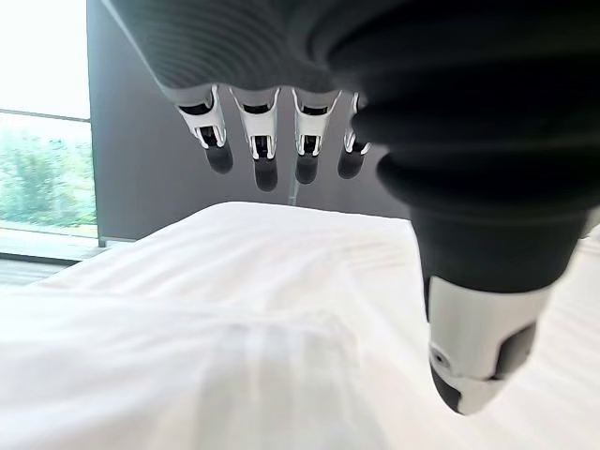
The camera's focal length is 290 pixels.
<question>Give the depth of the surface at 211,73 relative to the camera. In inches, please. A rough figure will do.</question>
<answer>3 inches</answer>
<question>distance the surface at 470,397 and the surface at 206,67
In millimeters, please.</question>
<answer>122 millimeters</answer>
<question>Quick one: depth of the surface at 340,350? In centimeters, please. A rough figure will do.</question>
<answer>22 centimeters</answer>
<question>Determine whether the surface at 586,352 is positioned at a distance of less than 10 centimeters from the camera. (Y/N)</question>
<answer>N</answer>
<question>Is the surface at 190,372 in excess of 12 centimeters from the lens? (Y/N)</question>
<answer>Y</answer>
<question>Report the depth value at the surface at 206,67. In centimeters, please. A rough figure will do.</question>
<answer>7 centimeters</answer>
